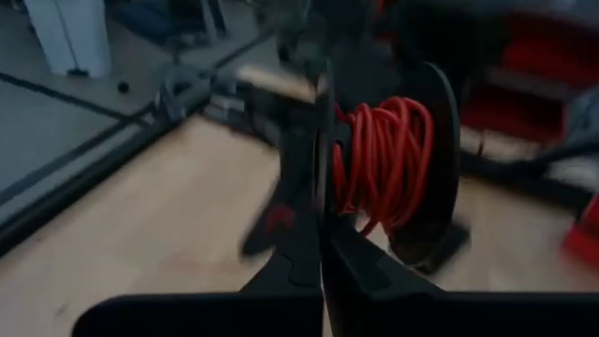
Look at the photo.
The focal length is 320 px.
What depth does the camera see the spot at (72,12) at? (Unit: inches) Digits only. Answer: 75.1
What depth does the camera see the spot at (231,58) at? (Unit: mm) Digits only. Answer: 2789
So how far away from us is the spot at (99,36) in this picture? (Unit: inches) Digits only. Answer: 81.1
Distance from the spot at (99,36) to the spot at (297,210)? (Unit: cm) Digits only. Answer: 243.5
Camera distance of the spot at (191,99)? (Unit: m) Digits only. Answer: 0.547
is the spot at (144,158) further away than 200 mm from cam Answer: yes
